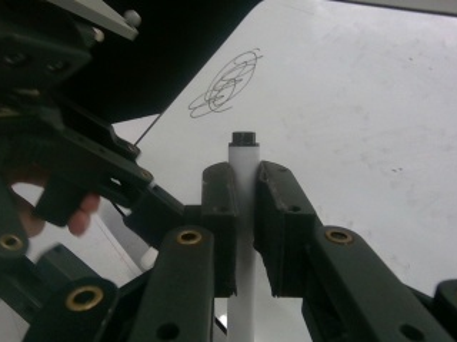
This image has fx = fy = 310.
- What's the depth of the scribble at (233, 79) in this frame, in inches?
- 12.6 inches
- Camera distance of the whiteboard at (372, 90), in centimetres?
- 24.5 centimetres
